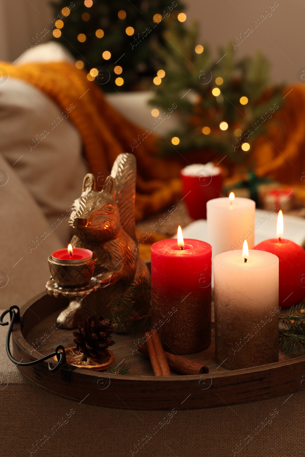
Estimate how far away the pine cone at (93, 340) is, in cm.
114.7
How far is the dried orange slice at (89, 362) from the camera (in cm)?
114.7
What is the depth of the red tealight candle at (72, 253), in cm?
116.8
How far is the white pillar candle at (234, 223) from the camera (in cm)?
129.3
